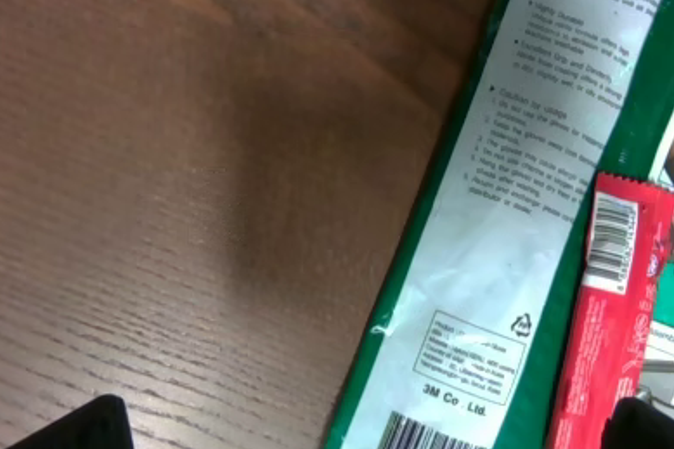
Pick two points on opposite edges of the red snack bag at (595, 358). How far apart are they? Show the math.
True size ≈ 2.7 cm
Endpoints: (567, 353), (642, 367)
Size in the image = √((642 - 567)² + (367 - 353)²) = 76 px
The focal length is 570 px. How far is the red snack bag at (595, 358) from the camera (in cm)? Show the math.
Distance = focal length · true size / size in the image = 570 · 2.7 / 76 = 20.2 cm
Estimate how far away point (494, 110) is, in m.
0.194
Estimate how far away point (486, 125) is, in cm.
19.3
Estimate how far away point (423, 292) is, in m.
0.194
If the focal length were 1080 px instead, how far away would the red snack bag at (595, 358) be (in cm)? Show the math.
Distance = focal length · true size / size in the image = 1080 · 2.7 / 76 = 38.4 cm
